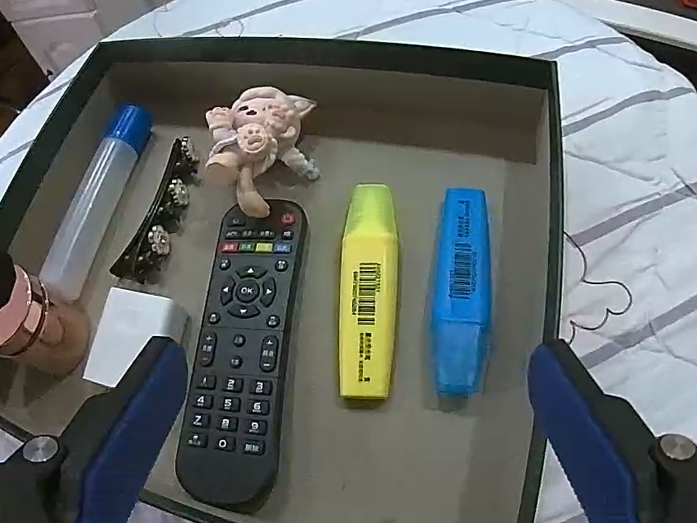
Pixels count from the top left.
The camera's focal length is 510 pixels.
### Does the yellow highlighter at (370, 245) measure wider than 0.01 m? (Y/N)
Y

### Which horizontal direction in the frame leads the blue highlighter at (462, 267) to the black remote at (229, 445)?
left

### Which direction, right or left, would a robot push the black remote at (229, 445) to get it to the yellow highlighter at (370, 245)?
right

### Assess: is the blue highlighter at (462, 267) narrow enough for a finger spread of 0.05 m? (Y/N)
Y

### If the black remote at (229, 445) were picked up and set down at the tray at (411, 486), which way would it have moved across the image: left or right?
right

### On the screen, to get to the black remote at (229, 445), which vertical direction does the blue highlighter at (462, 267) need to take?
down

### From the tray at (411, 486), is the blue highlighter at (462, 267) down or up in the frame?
up

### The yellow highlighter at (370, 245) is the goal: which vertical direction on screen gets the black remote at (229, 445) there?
up

